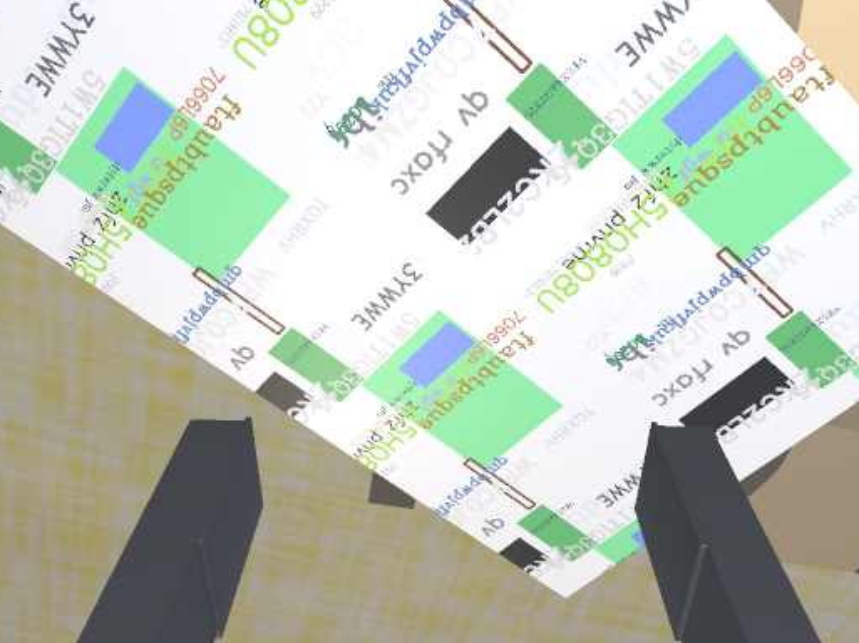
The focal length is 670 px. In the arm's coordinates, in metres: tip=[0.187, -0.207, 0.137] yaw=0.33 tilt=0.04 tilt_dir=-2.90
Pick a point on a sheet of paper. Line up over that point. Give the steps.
Sheet of paper: at (449, 148)
Where the gripper would land: (463, 208)
Gap right in the picture ≈ -0.006 m
Gap up in the picture ≈ 0.020 m
Picture right, in the arm's axes = (cos(yaw), sin(yaw)) = (cos(0.33), sin(0.33)) = (0.946, 0.324)
Picture up, in the arm's axes = (-sin(yaw), cos(yaw)) = (-0.324, 0.946)
Move = gap right × picture right + gap up × picture up = -0.006 × (0.946, 0.324) + 0.020 × (-0.324, 0.946) = (-0.012, 0.017) m
New position = tip + move = (0.187, -0.207) + (-0.012, 0.017) = (0.175, -0.190) m
Distance to move = √((-0.012)² + 0.017²) = 0.021 m
Already lined up (within 0.02 m)? 0.021 ≥ 0.02, so no
